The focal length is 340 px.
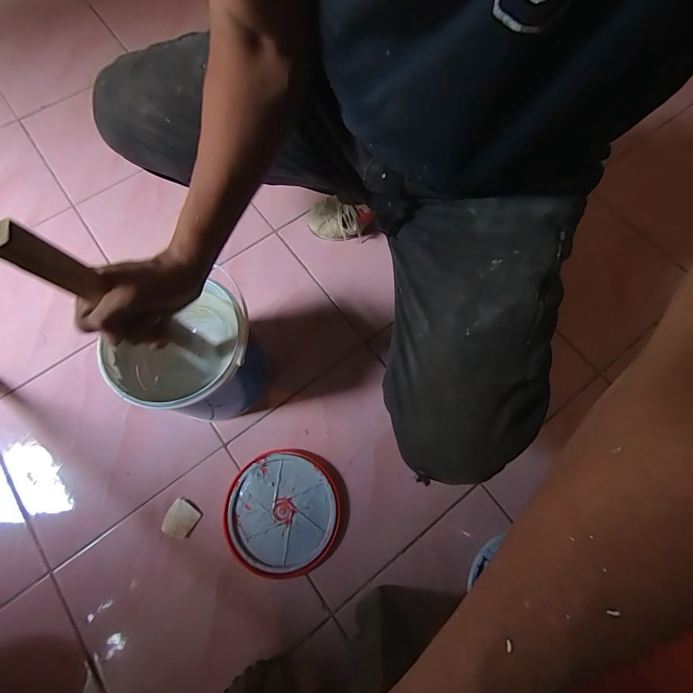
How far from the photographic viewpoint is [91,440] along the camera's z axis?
22.45 inches

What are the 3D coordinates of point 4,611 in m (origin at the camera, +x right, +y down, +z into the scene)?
(-0.491, 0.380, 0.493)

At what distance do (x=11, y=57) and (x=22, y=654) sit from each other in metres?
1.271

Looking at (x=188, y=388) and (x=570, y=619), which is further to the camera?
(x=188, y=388)

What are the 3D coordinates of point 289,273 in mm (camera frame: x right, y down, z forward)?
(-112, -144, 677)

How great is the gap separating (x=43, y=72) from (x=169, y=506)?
1.056m

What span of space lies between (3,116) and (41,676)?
108.7 cm

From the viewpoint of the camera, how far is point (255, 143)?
334mm

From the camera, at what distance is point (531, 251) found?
332 millimetres

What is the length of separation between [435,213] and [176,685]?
68.9cm

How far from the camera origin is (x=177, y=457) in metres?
0.568

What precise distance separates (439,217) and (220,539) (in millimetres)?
550

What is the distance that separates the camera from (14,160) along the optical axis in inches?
29.31

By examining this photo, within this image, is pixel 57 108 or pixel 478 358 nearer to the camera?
pixel 478 358

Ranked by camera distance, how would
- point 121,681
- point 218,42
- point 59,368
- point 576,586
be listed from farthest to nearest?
1. point 59,368
2. point 121,681
3. point 218,42
4. point 576,586

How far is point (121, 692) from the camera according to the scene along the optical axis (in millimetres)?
454

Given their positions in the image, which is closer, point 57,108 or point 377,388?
point 377,388

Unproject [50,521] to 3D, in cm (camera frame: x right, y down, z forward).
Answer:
(-45.7, 27.0, 53.1)

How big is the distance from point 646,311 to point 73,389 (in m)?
1.039

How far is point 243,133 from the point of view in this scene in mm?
325

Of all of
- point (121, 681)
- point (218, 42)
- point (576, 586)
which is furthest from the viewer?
point (121, 681)

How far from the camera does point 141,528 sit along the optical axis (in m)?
0.535

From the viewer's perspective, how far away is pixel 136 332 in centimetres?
32.6
